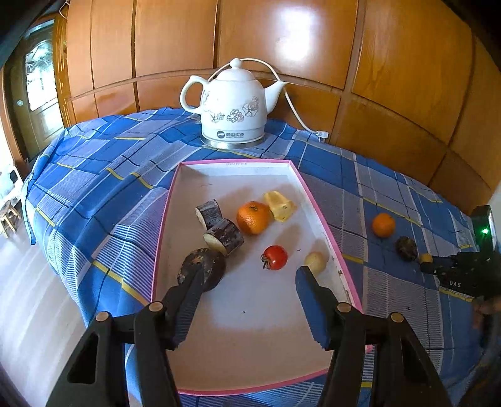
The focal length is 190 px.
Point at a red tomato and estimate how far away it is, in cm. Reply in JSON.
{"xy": [274, 257], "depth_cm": 19.0}
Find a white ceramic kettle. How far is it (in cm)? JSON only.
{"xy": [234, 109], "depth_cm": 33.4}
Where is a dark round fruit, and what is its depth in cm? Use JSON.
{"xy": [406, 248], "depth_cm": 22.4}
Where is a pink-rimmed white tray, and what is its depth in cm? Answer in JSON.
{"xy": [249, 339], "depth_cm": 15.1}
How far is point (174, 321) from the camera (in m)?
0.067
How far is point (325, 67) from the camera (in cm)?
35.6
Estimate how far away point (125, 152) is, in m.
0.342
